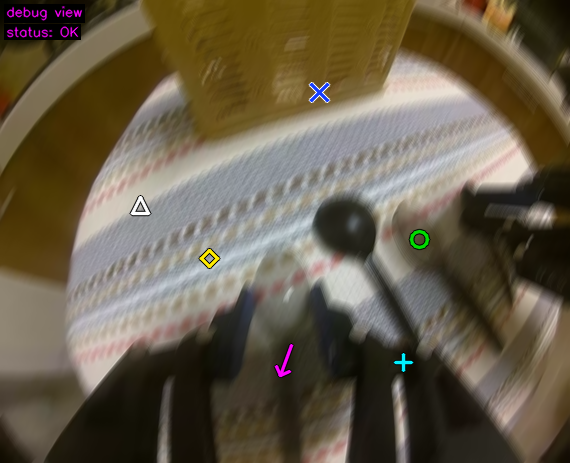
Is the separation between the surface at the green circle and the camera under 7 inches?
Yes
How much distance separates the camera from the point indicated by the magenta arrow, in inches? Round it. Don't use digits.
Five inches
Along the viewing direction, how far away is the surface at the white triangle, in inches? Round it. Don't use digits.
Six inches
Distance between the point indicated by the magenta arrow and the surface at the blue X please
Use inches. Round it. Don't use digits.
Eight inches
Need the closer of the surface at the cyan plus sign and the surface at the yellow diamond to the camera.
The surface at the cyan plus sign
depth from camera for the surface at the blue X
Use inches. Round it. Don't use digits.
Six inches
